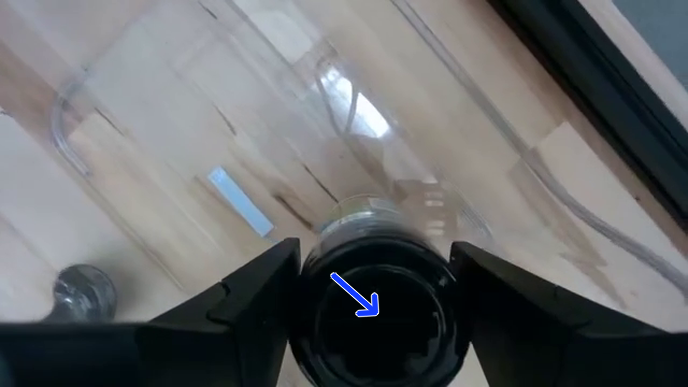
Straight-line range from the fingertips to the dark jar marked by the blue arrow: 1.2 inches.
